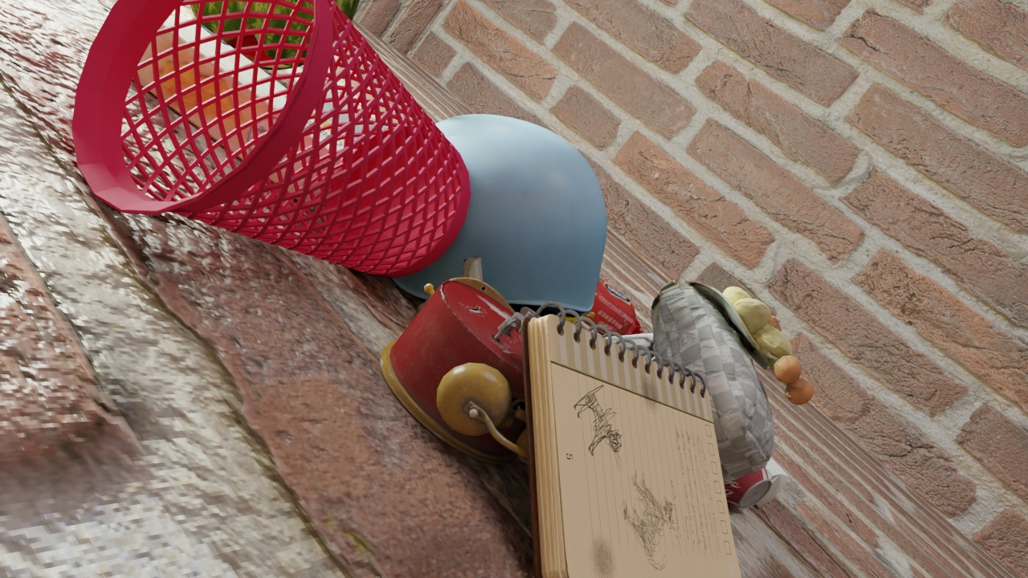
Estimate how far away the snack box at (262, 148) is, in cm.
66.8
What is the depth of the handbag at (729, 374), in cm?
66.6
